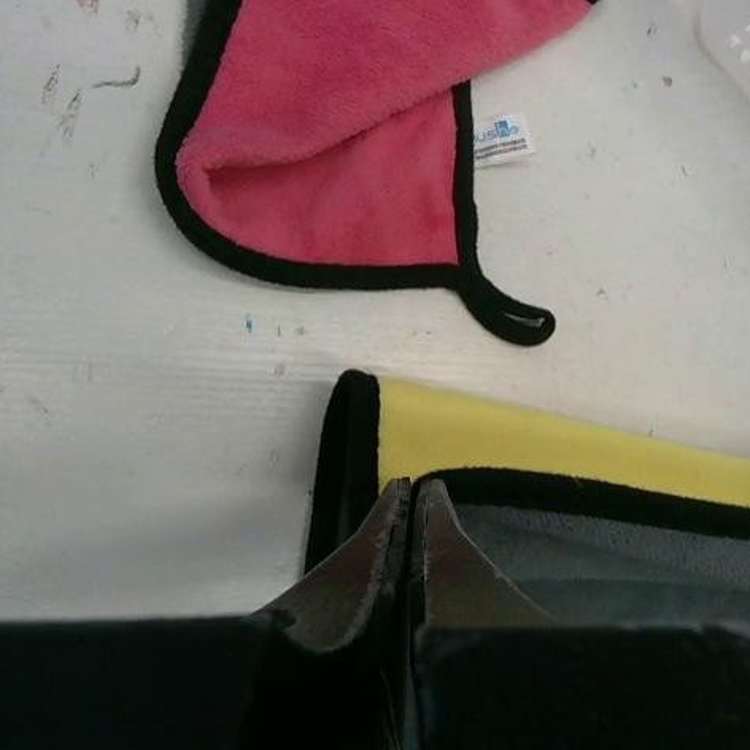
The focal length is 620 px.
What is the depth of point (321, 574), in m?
0.090
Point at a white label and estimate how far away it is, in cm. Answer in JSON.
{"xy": [501, 135], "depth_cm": 26.3}
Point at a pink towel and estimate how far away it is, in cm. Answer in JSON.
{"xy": [313, 158], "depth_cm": 22.4}
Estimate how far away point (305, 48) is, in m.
0.223
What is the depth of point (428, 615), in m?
0.073
